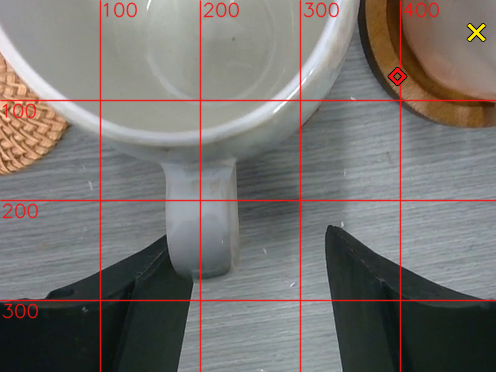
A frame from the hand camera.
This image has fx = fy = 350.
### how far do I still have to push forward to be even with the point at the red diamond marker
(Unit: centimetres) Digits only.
5.5

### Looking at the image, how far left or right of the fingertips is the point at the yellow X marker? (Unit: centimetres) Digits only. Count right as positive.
+6.4

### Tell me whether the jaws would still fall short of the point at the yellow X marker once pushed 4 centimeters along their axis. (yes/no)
no

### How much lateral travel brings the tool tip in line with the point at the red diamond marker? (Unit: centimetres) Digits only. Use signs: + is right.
+6.1

